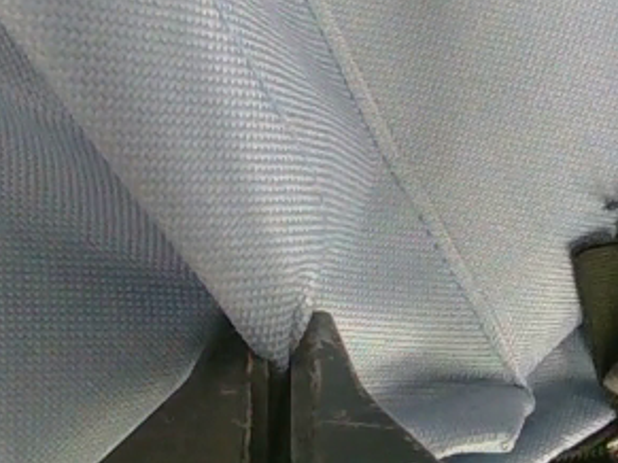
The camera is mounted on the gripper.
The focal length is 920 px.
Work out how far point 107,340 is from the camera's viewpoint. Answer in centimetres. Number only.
13.8

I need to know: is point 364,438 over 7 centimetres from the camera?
Yes

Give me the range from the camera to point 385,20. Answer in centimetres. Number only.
14.6

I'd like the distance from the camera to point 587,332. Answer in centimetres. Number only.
19.1

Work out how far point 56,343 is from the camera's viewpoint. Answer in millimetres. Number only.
136

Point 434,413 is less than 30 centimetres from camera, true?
Yes

